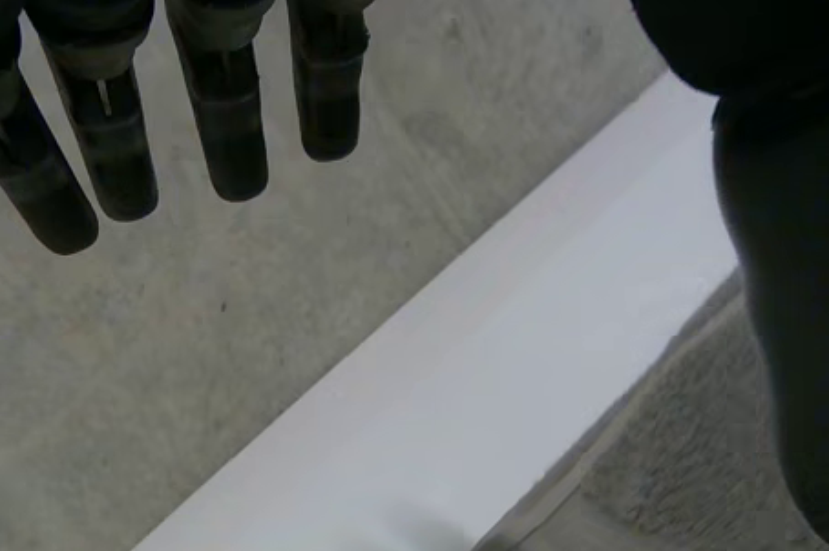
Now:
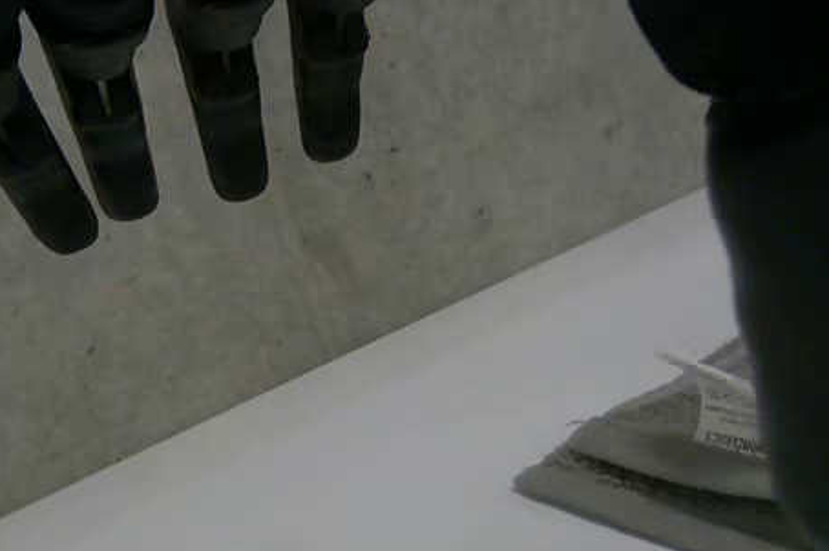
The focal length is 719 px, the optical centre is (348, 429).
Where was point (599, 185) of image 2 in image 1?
out of view
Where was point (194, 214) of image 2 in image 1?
[285, 131]
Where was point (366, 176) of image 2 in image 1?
[452, 31]
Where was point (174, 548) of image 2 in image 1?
[394, 484]
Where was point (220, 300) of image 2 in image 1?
[335, 216]
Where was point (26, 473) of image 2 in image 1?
[198, 448]
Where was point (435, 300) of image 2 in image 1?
[560, 148]
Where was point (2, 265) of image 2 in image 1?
[115, 245]
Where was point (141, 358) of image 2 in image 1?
[274, 301]
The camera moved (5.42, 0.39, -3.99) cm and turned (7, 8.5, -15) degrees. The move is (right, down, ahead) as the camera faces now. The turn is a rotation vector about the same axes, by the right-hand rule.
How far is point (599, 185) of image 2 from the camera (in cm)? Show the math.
Match in image 1: out of view, so can't triangulate
Depth ≈ 81.9 cm
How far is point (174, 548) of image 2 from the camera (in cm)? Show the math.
Match in image 1: (394, 484)
Lens distortion: small
With the camera's turn undone = (394, 484) rotated by (-7, -8.5, 15) degrees = (260, 569)
Shift in x = 260 - 174 = 86 px
Pixels from centre = 260 - 348 = -88 px
Depth = (focal length × move right - pixels from centre × move ahead) / shift = (719 × 5.42 - (-88) × (-3.99)) / 86 = (3896.98 - 351.12) / 86 = 3545.86 / 86 = 41.2 cm
